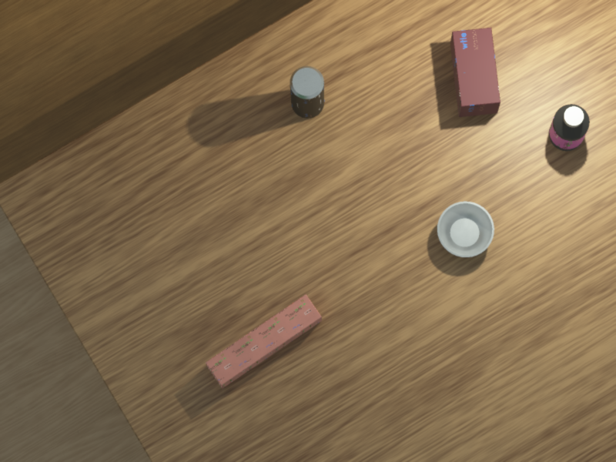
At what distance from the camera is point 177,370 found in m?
3.62

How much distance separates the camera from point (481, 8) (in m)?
3.73

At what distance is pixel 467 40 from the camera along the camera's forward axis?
3647mm

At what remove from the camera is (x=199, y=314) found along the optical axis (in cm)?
364.0

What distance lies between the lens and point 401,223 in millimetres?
3664

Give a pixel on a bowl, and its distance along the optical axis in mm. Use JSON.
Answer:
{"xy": [465, 229], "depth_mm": 3657}

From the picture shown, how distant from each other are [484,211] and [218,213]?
42.2 cm

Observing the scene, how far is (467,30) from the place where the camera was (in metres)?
3.65

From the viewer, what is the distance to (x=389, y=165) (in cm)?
368.3

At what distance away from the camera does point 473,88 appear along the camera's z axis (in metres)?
3.63

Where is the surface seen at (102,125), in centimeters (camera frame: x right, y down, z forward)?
(-32.9, -16.8, 370.0)

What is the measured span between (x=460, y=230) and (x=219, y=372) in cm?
44.4

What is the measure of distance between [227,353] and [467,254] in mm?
407

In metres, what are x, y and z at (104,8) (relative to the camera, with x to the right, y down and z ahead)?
(-0.316, -0.345, 3.586)

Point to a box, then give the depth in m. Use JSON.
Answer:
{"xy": [263, 341], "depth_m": 3.591}

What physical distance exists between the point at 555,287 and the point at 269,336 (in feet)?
1.51
